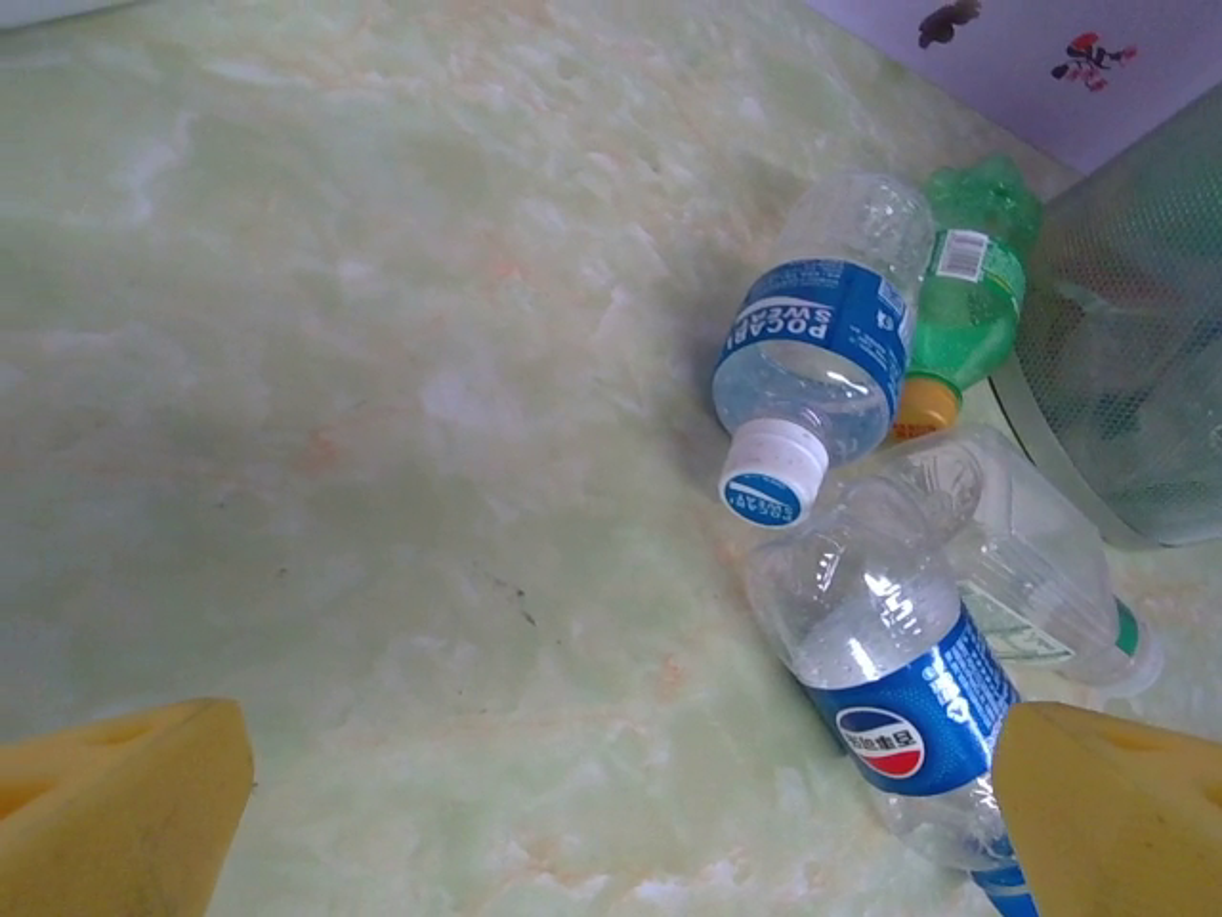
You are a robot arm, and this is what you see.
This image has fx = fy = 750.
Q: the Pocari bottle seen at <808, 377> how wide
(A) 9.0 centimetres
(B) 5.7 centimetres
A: B
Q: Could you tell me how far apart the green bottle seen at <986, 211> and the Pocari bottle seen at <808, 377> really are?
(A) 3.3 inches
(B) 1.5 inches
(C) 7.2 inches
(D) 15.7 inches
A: C
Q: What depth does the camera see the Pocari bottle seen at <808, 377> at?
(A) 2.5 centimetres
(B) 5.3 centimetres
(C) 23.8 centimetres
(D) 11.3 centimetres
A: C
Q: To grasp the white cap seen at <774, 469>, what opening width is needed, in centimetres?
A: 2.9 centimetres
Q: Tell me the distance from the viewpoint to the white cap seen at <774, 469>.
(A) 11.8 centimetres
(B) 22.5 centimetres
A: B
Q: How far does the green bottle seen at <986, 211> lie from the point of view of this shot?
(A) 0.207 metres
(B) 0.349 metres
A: B
